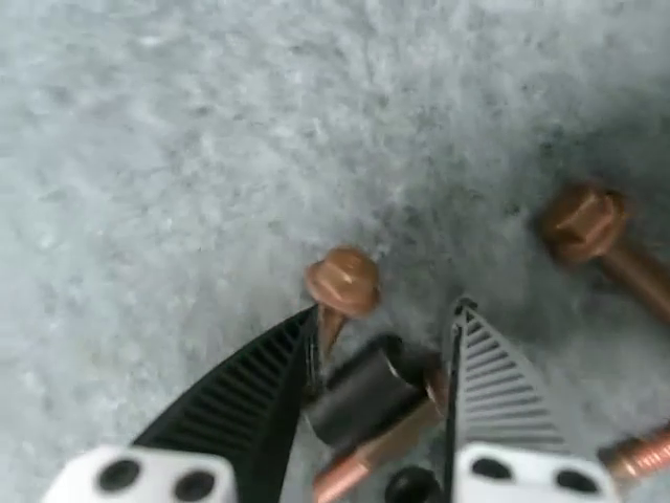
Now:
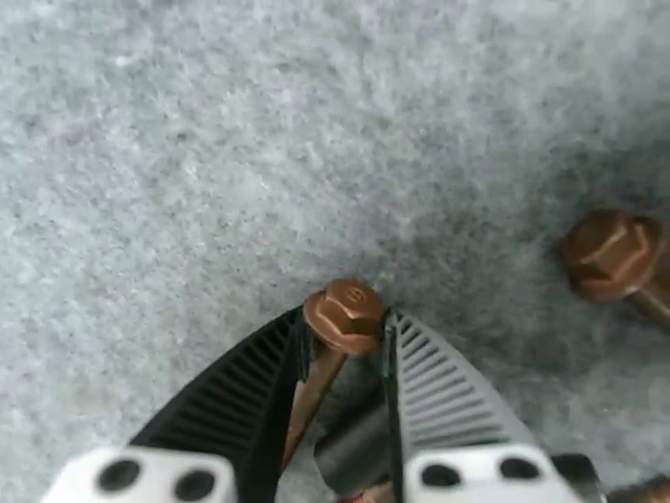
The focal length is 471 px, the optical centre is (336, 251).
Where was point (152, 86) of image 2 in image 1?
[177, 64]
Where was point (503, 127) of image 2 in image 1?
[489, 108]
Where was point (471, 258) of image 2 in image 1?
[462, 229]
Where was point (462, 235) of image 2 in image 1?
[453, 207]
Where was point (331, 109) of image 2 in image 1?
[337, 90]
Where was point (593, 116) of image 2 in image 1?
[568, 99]
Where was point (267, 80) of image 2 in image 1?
[282, 61]
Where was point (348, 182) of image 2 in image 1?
[349, 157]
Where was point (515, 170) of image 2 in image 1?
[500, 147]
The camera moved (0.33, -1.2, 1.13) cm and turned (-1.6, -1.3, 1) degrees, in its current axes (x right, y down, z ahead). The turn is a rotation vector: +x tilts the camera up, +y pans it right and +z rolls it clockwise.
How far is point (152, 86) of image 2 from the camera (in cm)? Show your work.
Same point in image 1: (177, 64)
Lens distortion: small
With the camera's turn undone = (177, 64) rotated by (1.6, 1.3, -1) degrees = (184, 53)
Disparity in y = 53 - 86 = -33 px
Pixels from centre = 53 - 251 = -198 px
Depth = (focal length * move down - pixels from centre * move ahead) / disparity = (471 * (-1.2) - (-198) * 1.13) / (-33) = (-565.2 - (-223.74)) / (-33) = -341.46 / (-33) = 10.3 cm
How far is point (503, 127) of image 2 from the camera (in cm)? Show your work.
Same point in image 1: (489, 108)
Lens distortion: small
With the camera's turn undone = (489, 108) rotated by (1.6, 1.3, -1) degrees = (500, 90)
Disparity in y = 90 - 127 = -37 px
Pixels from centre = 90 - 251 = -161 px
Depth = (focal length * move down - pixels from centre * move ahead) / disparity = (471 * (-1.2) - (-161) * 1.13) / (-37) = (-565.2 - (-181.93)) / (-37) = -383.27 / (-37) = 10.4 cm
